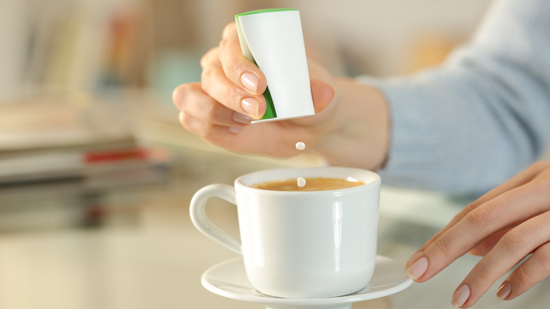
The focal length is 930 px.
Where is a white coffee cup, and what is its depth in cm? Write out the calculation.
Location: (300, 231)
Opposite edges: (191, 216), (376, 243)
Apparent size = √((376 - 191)² + (243 - 216)²) = 187 px
Actual size ≈ 10.0 cm
Depth = focal length · actual size / apparent size = 930 · 10.0 / 187 = 49.7 cm
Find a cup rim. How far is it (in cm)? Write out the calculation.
Location: (306, 169)
Opposite edges: (235, 179), (379, 176)
Apparent size = √((379 - 235)² + (179 - 176)²) = 144 px
Actual size ≈ 8.1 cm
Depth = focal length · actual size / apparent size = 930 · 8.1 / 144 = 52.3 cm
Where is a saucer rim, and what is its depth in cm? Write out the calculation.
Location: (307, 301)
Opposite edges: (203, 286), (408, 286)
Apparent size = 408 - 203 = 205 px
Actual size ≈ 10.8 cm
Depth = focal length · actual size / apparent size = 930 · 10.8 / 205 = 49.0 cm
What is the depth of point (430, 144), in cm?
82.4
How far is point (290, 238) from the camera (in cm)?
49.3
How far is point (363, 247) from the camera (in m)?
0.505
